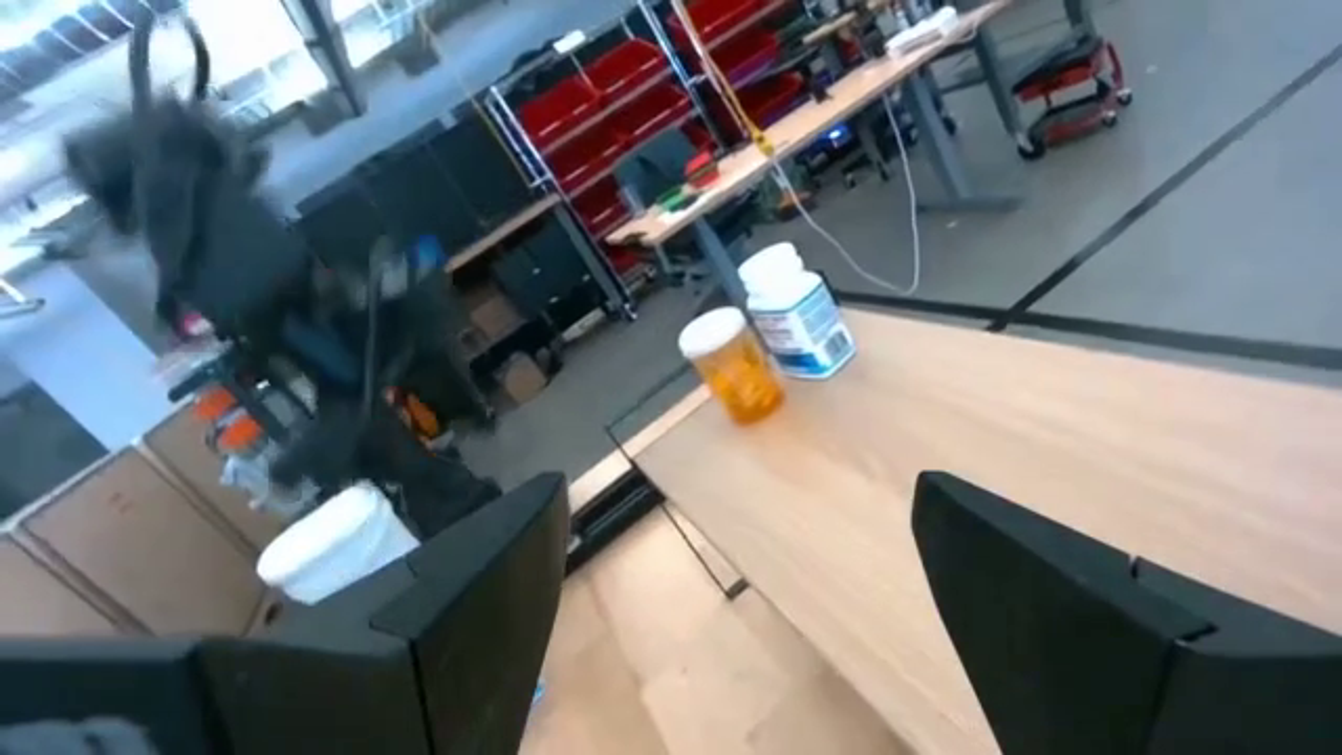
What would a ruler say the blue-white bottle at [797, 324] is, lengthwise? Tell me briefly.
Best guess, 9.0 centimetres.

What width must the gripper clear to close on the blue-white bottle at [797, 324]? Tell me briefly.
Around 5.1 centimetres across.

Give me the width of the orange bottle at [732, 365], please. Answer in a sentence.
My estimate is 4.3 centimetres.

How much length does the orange bottle at [732, 365] have? Tell me briefly.
7.8 centimetres end to end.

Please compute the straight-line distance between the orange bottle at [732, 365] and the blue-white bottle at [797, 324]. Answer in a sentence.
The distance is about 4.9 centimetres.

Quick one: depth of the blue-white bottle at [797, 324]? Tell me briefly.
42.9 centimetres or so.

